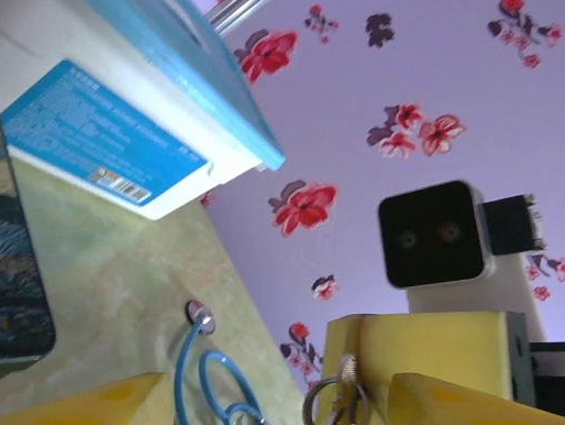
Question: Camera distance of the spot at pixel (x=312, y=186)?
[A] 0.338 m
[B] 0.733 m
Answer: B

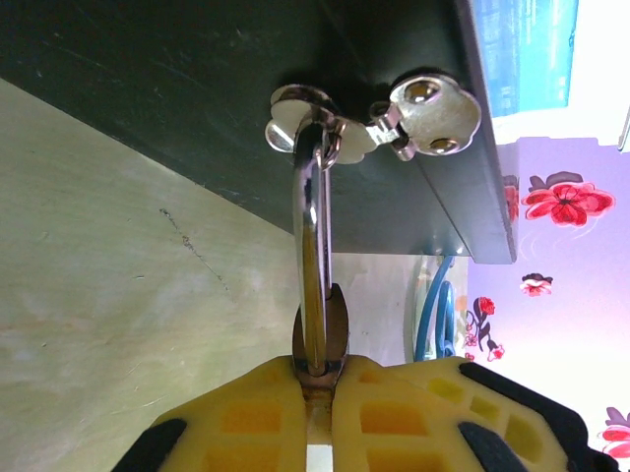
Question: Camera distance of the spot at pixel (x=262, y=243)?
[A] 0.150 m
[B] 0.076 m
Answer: A

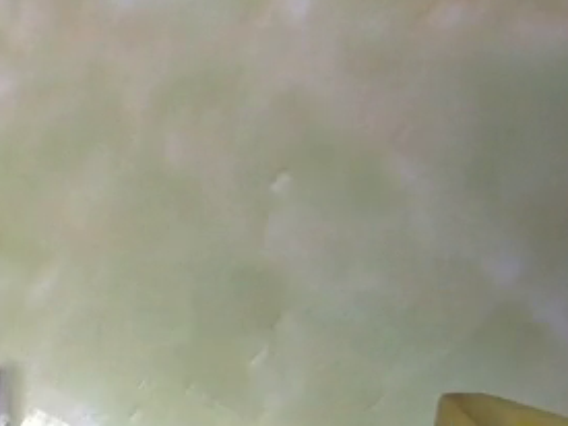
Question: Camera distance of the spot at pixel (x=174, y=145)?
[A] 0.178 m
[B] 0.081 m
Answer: A

